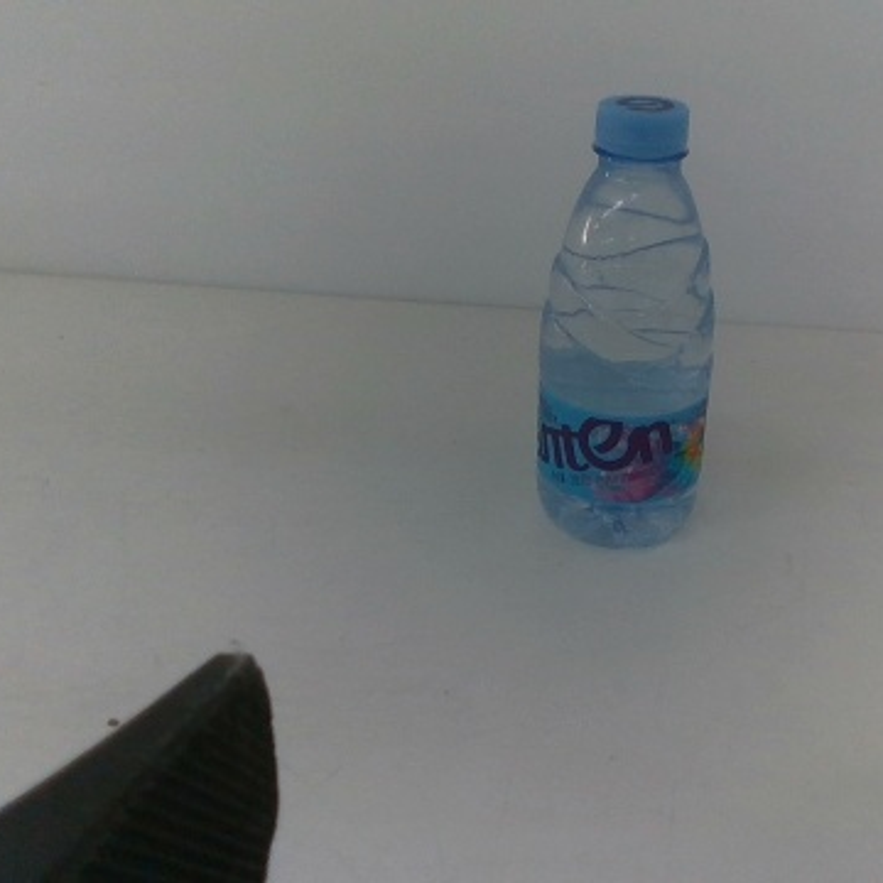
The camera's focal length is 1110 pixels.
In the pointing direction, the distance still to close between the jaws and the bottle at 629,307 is 28.3 cm.
